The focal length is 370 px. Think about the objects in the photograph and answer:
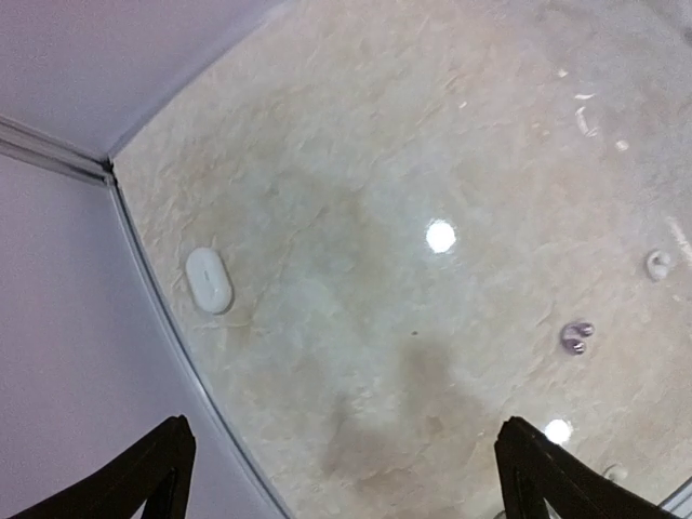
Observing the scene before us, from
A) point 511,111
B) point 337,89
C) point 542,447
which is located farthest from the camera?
point 337,89

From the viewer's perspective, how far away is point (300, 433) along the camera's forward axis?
0.323m

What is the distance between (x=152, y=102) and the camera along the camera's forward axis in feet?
1.351

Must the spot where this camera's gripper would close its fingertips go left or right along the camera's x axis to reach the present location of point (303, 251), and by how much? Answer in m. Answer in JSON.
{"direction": "left", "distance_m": 0.037}

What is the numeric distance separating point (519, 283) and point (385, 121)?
0.191 meters

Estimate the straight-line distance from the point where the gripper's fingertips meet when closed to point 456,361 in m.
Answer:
0.228

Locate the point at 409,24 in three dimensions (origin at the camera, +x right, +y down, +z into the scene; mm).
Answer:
(70, -245, 335)

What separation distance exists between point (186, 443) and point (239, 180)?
0.308 m

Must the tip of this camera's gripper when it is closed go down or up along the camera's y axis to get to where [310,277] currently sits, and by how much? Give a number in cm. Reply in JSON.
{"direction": "up", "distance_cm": 3.2}

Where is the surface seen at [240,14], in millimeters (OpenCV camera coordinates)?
(-126, -295, 374)

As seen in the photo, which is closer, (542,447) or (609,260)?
(542,447)

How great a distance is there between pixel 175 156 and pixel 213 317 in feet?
0.633

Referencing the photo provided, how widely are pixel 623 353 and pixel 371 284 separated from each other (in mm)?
243

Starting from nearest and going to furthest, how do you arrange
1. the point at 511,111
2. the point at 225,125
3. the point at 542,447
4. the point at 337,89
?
1. the point at 542,447
2. the point at 511,111
3. the point at 337,89
4. the point at 225,125

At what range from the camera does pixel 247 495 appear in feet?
1.130

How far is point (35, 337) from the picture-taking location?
9.55 inches

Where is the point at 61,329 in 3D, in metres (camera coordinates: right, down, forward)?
(-0.269, 0.071, 0.275)

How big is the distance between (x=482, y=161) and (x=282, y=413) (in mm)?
299

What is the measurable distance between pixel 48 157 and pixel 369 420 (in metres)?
0.483

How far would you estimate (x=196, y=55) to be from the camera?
0.392 metres

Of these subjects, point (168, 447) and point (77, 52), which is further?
point (77, 52)

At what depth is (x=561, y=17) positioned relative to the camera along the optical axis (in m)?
0.294

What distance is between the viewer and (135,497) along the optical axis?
6.3 cm

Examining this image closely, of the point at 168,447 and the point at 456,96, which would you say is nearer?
the point at 168,447

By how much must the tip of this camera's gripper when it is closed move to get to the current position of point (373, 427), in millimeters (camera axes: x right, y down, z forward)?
(27, 103, 214)

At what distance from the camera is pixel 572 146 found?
0.934ft

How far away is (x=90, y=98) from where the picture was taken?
346mm
